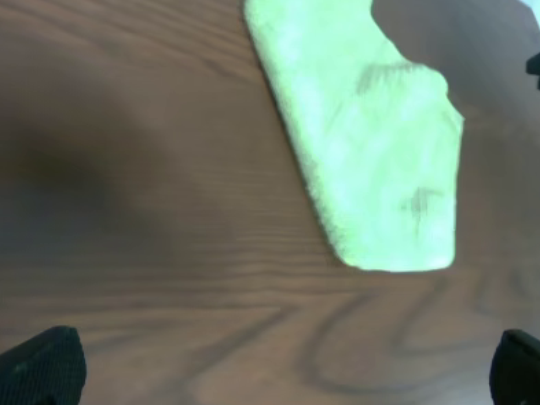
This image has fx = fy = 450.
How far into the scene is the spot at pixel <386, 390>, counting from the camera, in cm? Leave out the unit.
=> 34.5
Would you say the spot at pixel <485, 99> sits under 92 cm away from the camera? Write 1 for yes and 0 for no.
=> 1
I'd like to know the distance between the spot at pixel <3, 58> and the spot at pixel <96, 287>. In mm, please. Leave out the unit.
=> 139
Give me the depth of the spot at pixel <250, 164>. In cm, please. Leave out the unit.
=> 33.4
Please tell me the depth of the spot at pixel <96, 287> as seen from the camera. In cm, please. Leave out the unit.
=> 24.4
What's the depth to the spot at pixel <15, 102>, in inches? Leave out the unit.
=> 9.7
